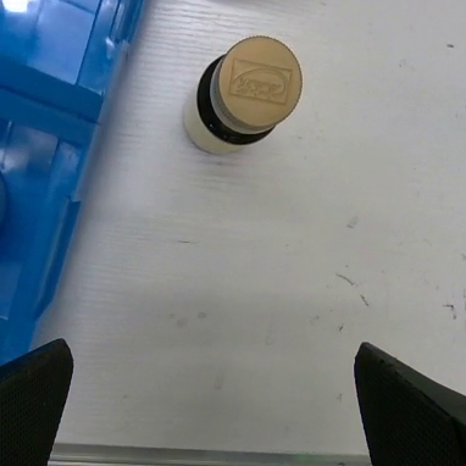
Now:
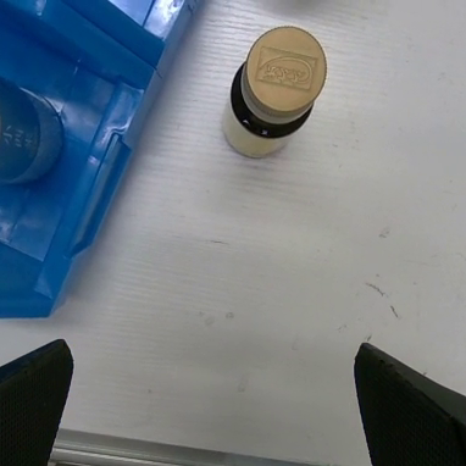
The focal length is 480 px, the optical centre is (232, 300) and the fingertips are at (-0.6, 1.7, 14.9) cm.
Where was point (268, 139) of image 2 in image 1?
[237, 145]
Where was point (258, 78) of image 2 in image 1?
[232, 92]
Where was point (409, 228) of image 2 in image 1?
[375, 218]
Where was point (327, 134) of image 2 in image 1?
[291, 126]
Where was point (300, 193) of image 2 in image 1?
[267, 187]
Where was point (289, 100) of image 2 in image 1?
[264, 114]
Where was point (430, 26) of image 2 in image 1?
[389, 11]
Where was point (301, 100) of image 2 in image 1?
[277, 114]
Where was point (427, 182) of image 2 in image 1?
[391, 170]
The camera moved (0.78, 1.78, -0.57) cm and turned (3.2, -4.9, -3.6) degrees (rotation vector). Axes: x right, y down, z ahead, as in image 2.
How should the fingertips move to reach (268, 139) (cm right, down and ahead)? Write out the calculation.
Same point in image 1: (237, 145)
Lens distortion: small
Corrected for the turn = (237, 145) rotated by (-3.2, 4.9, 3.6) degrees = (287, 175)
Disparity in y = 175 - 139 = 36 px
Pixels from centre = 175 - 300 = -125 px
Depth = (focal length × move down - pixels from centre × move ahead) / disparity = (480 × 1.78 - (-125) × (-0.57)) / 36 = (854.4 - 71.25) / 36 = 783.15 / 36 = 21.8 cm
Right of the camera = (x - centre x) × depth / focal length = (268 - 232) × 21.8 / 480 = 1.6 cm
Down from the camera = (y - centre y) × depth / focal length = (139 - 300) × 21.8 / 480 = -7.3 cm
Offset = (right, down, depth) - fingertips = (1.6, -7.3, 21.8) - (-0.6, 1.7, 14.9) = (2.2, -9.0, 6.9) cm
Between the fingers? no
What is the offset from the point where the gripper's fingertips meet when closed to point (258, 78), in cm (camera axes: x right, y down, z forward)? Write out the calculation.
Same point in image 1: (232, 92)
Lens distortion: small
Corrected for the turn = (232, 92) rotated by (-3.2, 4.9, 3.6) degrees = (285, 124)
Disparity in y = 124 - 78 = 46 px
Pixels from centre = 124 - 300 = -176 px
Depth = (focal length × move down - pixels from centre × move ahead) / disparity = (480 × 1.78 - (-176) × (-0.57)) / 46 = (854.4 - 100.32) / 46 = 754.08 / 46 = 16.4 cm
Right of the camera = (x - centre x) × depth / focal length = (258 - 232) × 16.4 / 480 = 0.9 cm
Down from the camera = (y - centre y) × depth / focal length = (78 - 300) × 16.4 / 480 = -7.6 cm
Offset = (right, down, depth) - fingertips = (0.9, -7.6, 16.4) - (-0.6, 1.7, 14.9) = (1.5, -9.3, 1.5) cm
Between the fingers? no
